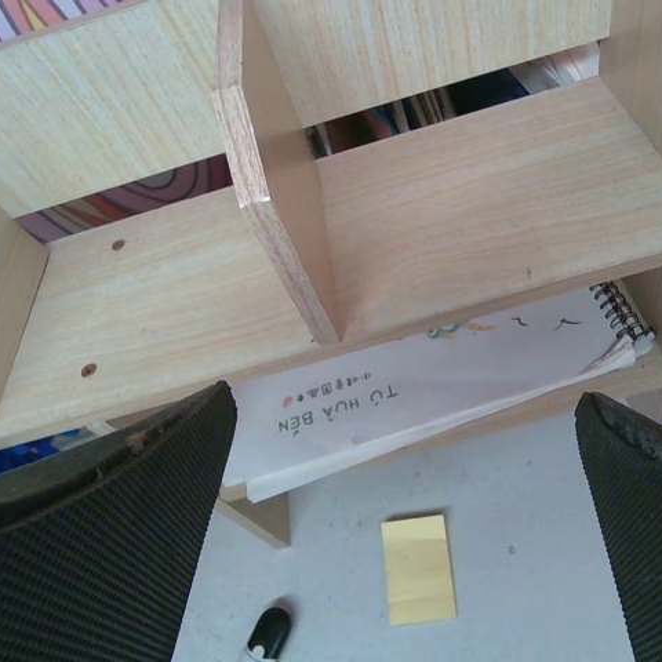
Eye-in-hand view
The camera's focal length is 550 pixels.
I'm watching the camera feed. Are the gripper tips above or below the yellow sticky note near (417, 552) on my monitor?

above

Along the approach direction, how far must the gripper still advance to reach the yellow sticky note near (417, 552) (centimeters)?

about 6.4 cm

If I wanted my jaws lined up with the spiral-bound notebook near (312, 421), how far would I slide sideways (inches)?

2.6 in to the left

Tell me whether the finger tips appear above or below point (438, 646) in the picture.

above

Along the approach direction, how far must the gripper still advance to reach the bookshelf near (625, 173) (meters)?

about 0.160 m

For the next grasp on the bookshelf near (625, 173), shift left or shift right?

right

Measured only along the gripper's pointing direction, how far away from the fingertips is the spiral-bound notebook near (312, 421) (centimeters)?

about 10.8 cm

